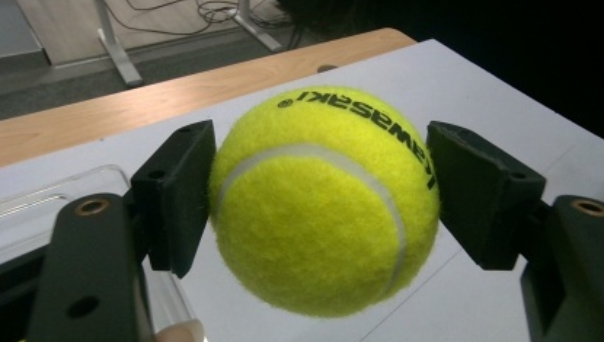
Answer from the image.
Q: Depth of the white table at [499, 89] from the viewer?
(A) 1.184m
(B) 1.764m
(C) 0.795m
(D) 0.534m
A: D
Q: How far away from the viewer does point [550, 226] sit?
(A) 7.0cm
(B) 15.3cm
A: A
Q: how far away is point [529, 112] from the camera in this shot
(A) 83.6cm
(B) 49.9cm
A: B
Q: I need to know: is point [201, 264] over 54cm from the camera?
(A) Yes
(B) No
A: B
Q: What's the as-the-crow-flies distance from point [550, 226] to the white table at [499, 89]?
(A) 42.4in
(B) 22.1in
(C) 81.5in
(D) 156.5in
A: B
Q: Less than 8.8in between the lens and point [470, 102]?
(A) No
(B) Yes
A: A
